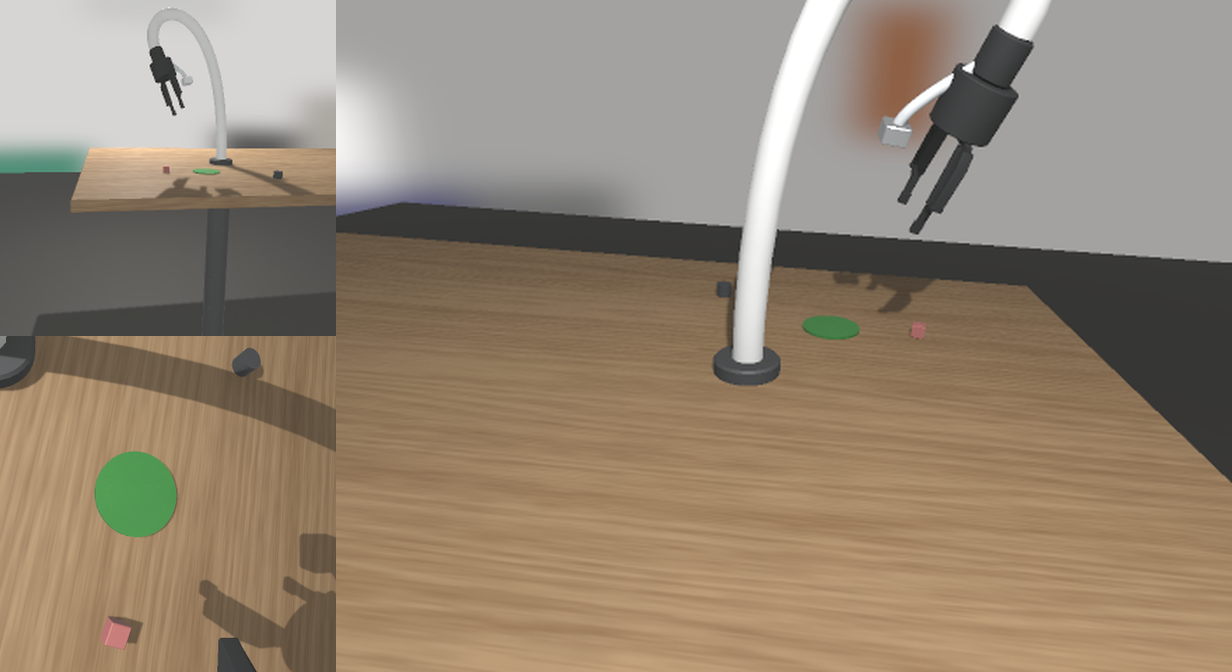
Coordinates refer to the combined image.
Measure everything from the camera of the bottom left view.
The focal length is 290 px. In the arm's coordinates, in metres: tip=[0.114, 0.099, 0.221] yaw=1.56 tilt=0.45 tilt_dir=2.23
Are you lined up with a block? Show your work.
Block: at (116, 633)
Going straight down, the gripper lands at: (55, 568)
Offset right in the image ≈ 0.054 m
Offset up in the image ≈ -0.059 m
Image right, in the arm's axes = (cos(yaw), sin(yaw)) = (cos(1.56), sin(1.56)) = (0.011, 1.000)
Image up, in the arm's axes = (-sin(yaw), cos(yaw)) = (-1.000, 0.011)
Move = offset right * image right + offset up * image up = 0.054 * (0.011, 1.000) + (-0.059) * (-1.000, 0.011) = (0.060, 0.053) m
Goal = tip + move = (0.114, 0.099) + (0.060, 0.053) = (0.174, 0.152) m
Length of the move = sqrt(0.060^2 + 0.053^2) = 0.080 m
Lined up (within 0.02 m)? 0.080 >= 0.02, so no
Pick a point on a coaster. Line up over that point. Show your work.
Coaster: at (135, 494)
Going straight down, the gripper lands at: (55, 568)
Offset right in the image ≈ 0.080 m
Offset up in the image ≈ 0.073 m
Image right, in the arm's axes = (cos(yaw), sin(yaw)) = (cos(1.56), sin(1.56)) = (0.011, 1.000)
Image up, in the arm's axes = (-sin(yaw), cos(yaw)) = (-1.000, 0.011)
Move = offset right * image right + offset up * image up = 0.080 * (0.011, 1.000) + 0.073 * (-1.000, 0.011) = (-0.072, 0.081) m
Goal = tip + move = (0.114, 0.099) + (-0.072, 0.081) = (0.042, 0.180) m
Length of the move = sqrt((-0.072)^2 + 0.081^2) = 0.108 m
Lined up to begin with (within 0.02 m)? 0.108 >= 0.02, so no
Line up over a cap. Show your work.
Cap: at (245, 362)
Going straight down, the gripper lands at: (55, 568)
Offset right in the image ≈ 0.223 m
Offset up in the image ≈ 0.244 m
Image right, in the arm's axes = (cos(yaw), sin(yaw)) = (cos(1.56), sin(1.56)) = (0.011, 1.000)
Image up, in the arm's axes = (-sin(yaw), cos(yaw)) = (-1.000, 0.011)
Move = offset right * image right + offset up * image up = 0.223 * (0.011, 1.000) + 0.244 * (-1.000, 0.011) = (-0.242, 0.226) m
Goal = tip + move = (0.114, 0.099) + (-0.242, 0.226) = (-0.128, 0.325) m
Length of the move = sqrt((-0.242)^2 + 0.226^2) = 0.331 m
Lined up to begin with (within 0.02 m)? 0.331 >= 0.02, so no
